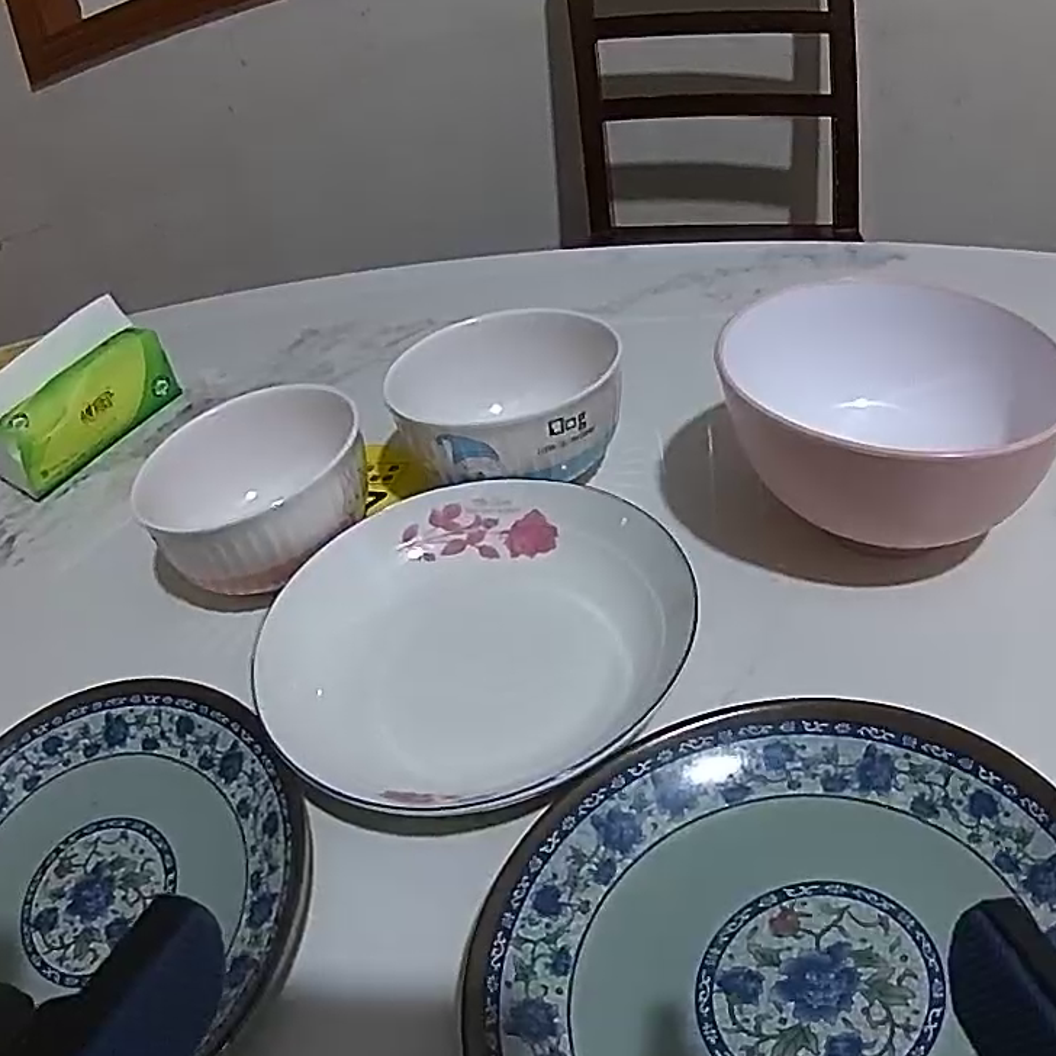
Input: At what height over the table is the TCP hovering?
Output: The tips are 138 millimetres up.
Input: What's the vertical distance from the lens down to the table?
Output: The camera is at 256 millimetres.
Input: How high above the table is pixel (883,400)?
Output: Its height is 27 millimetres.
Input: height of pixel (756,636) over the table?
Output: Its height is 0 millimetres.
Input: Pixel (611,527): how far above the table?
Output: Its height is 23 millimetres.
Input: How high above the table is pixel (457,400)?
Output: Its height is 31 millimetres.
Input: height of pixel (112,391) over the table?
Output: It's 36 millimetres up.
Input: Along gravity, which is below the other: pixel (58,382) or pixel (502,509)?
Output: It's pixel (502,509).
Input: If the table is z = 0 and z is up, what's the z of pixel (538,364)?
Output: Its height is 37 millimetres.
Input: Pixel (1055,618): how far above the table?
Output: Its height is 0 millimetres.
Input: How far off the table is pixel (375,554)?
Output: Its height is 20 millimetres.
